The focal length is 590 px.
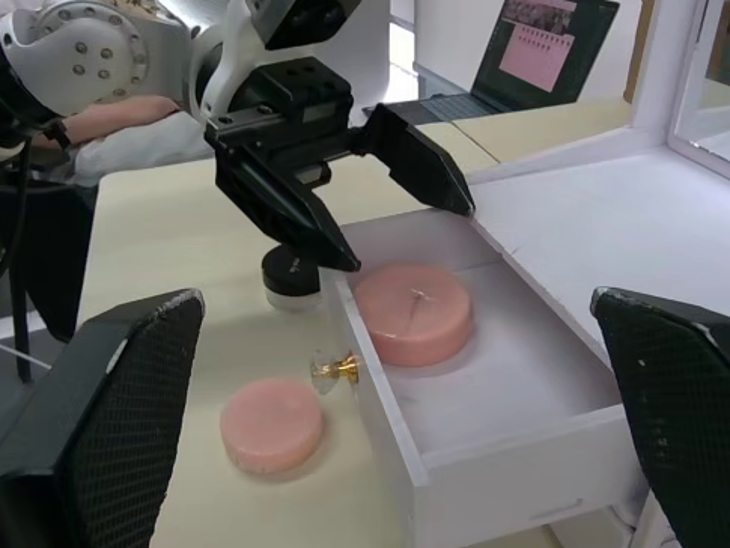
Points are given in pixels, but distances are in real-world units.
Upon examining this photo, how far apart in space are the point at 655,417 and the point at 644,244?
6.78 inches

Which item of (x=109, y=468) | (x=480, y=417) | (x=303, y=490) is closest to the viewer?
(x=109, y=468)

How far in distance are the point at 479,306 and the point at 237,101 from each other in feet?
0.48

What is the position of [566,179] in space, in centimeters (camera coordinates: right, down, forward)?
(9.8, -4.6, 28.8)

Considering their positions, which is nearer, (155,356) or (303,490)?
(155,356)

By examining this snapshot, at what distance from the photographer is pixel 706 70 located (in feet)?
0.94

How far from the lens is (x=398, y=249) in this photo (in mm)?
282

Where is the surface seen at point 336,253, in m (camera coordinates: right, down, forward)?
(-0.011, -0.008, 0.226)

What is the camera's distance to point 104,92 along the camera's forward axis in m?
0.29

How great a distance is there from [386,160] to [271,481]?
0.17m

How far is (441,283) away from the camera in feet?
0.88

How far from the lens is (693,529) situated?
8.0 centimetres

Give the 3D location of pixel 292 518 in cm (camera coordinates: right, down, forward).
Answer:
(-3.5, 11.6, 28.2)

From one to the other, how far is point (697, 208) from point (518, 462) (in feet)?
0.53

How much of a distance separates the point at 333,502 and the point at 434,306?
11.1 cm

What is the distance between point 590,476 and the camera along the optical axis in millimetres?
187

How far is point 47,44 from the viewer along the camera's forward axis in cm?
26.7

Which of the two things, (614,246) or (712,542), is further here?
(614,246)

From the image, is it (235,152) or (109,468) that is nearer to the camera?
(109,468)

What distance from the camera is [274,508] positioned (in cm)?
28.7

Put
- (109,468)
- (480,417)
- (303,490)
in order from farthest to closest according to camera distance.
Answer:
(303,490), (480,417), (109,468)

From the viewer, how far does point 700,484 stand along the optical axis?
3.06 inches

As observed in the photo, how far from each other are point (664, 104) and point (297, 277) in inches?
9.28
